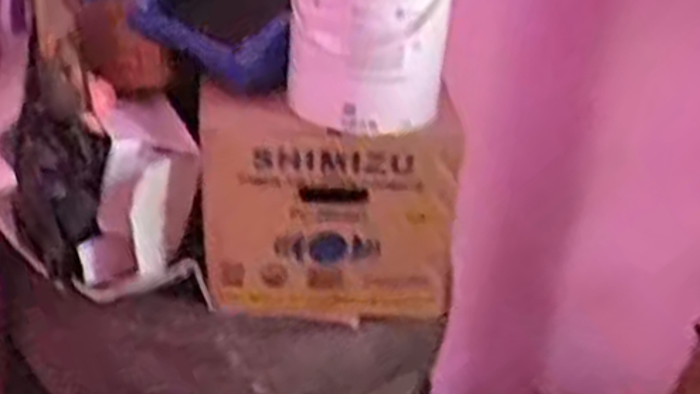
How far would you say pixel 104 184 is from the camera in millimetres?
1246

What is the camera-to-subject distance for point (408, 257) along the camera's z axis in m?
1.29

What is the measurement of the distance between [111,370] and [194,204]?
0.22 meters

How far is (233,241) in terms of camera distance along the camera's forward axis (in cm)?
131.2

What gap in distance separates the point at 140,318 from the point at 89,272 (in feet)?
0.26

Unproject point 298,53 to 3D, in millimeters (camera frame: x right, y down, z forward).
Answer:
(-62, -172, 1296)

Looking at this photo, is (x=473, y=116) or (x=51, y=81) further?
(x=473, y=116)

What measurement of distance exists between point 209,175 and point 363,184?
18.9 centimetres

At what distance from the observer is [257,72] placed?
1365 mm

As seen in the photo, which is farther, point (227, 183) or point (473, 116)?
point (473, 116)

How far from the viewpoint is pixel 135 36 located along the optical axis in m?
1.44

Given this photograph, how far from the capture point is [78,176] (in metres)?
1.24

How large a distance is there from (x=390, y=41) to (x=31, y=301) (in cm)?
55.0

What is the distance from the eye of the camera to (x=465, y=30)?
2.22 m

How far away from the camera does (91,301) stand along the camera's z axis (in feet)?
4.11

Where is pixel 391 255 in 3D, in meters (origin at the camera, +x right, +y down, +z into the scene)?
(0.049, 0.069, 1.293)

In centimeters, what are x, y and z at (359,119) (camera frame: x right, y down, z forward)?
(1.1, -8.9, 125.3)

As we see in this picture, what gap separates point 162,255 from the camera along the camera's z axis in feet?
4.29

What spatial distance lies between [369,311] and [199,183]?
257 millimetres

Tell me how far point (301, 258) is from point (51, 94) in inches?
14.18
